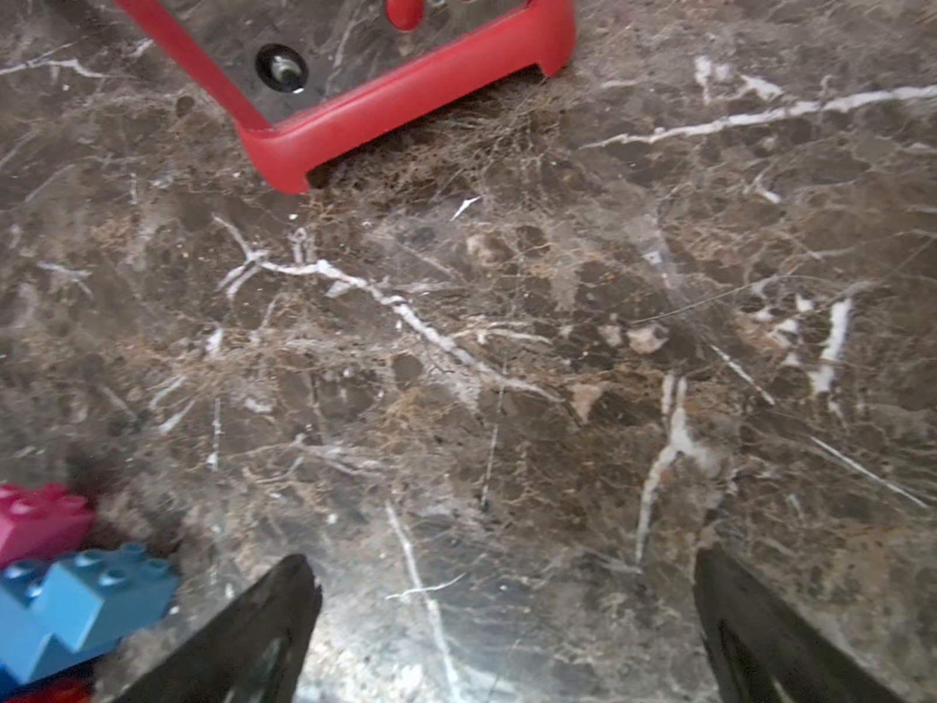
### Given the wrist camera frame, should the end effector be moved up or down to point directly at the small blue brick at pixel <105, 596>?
down

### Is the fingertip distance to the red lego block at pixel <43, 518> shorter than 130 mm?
no

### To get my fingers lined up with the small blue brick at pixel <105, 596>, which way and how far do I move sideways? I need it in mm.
left by 163 mm

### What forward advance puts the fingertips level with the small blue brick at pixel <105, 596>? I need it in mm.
38 mm

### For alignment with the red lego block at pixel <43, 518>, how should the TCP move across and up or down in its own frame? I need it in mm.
left by 220 mm; down by 63 mm

